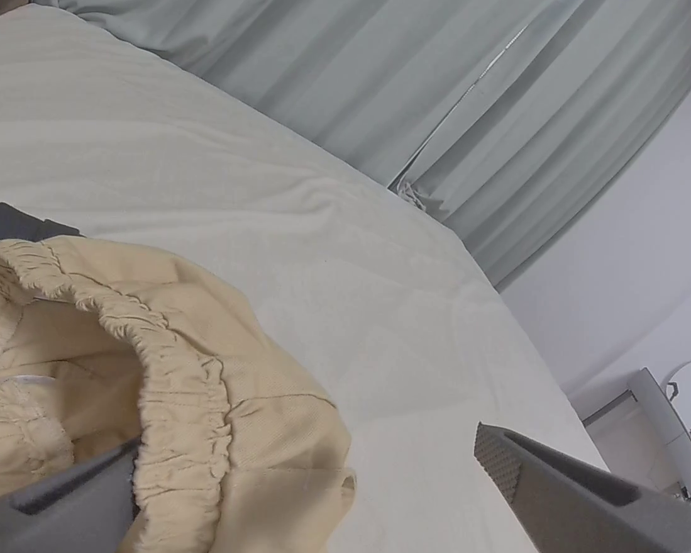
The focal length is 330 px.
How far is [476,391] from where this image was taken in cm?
57.6

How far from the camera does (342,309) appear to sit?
0.469 metres

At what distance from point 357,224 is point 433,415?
0.467 meters

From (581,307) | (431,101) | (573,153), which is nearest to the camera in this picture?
(431,101)

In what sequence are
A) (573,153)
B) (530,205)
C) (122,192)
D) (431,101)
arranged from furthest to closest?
(530,205) → (573,153) → (431,101) → (122,192)

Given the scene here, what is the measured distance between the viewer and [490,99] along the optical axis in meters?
1.178

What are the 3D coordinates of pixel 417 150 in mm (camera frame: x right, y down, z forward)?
(308, -524, 1306)

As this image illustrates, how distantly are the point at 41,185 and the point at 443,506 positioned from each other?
560 millimetres

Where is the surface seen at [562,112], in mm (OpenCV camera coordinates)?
(1072, -787, 1331)

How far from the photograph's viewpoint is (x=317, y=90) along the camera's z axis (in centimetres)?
100.4

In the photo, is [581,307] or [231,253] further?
[581,307]

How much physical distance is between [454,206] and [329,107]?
2.753ft

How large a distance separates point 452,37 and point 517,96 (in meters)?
0.412

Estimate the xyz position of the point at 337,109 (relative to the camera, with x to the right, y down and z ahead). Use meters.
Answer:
(-0.022, -0.591, 1.076)

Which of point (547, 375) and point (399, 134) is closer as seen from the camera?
point (547, 375)

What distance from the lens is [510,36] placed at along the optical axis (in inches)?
39.33

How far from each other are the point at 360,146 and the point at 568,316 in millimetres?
1814

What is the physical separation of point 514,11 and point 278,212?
1215 mm

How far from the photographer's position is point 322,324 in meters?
0.415

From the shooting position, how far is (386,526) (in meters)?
0.266

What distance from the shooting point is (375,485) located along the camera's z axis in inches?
11.53

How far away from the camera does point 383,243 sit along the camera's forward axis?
31.52 inches

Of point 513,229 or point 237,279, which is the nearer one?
point 237,279
